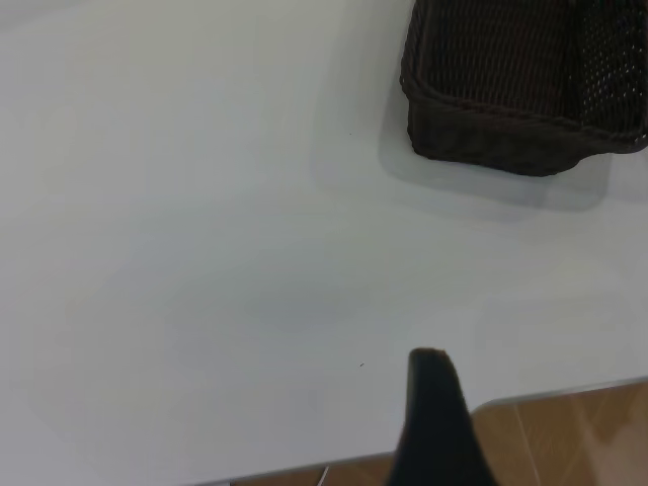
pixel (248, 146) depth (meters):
0.572
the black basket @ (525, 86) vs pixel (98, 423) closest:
pixel (98, 423)
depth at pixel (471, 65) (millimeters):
594
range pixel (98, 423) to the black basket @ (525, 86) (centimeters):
46.8
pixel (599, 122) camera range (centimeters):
51.0
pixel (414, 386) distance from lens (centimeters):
10.9
